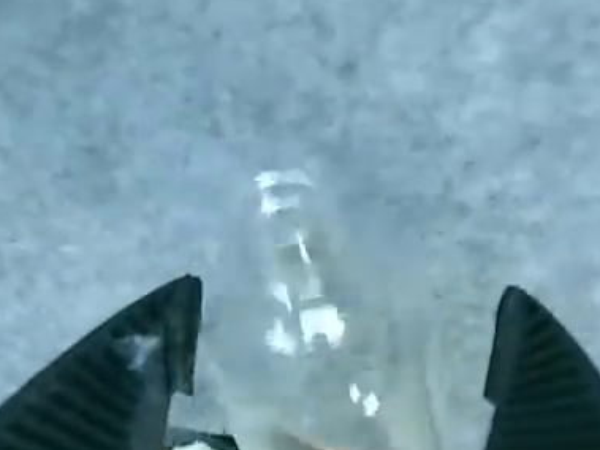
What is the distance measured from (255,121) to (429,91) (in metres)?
0.031

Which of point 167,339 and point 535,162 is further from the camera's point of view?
point 535,162

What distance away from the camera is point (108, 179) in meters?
0.138

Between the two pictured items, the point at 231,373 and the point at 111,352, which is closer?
the point at 111,352

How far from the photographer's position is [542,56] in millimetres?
117

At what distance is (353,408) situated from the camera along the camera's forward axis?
7.00 inches

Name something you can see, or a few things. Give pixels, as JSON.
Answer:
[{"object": "clear bottle", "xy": [296, 319]}]

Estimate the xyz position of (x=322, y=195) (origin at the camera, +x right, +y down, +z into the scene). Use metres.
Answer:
(0.004, -0.006, 0.138)

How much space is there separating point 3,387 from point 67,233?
0.058 m

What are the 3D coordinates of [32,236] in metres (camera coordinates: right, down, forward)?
(-0.056, 0.003, 0.149)

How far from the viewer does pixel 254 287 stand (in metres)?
0.155

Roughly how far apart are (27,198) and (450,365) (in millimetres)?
99

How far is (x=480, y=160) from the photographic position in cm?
13.1

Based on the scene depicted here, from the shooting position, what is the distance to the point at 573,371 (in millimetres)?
101

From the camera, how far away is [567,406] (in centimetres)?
9.5

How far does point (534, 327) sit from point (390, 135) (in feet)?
0.133

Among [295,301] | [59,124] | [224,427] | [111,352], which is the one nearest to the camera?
[111,352]

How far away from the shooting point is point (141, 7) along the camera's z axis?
114 mm
